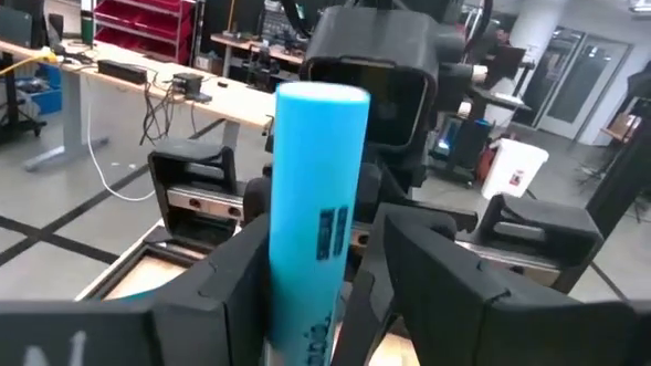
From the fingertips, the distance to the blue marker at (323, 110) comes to 5.1cm.
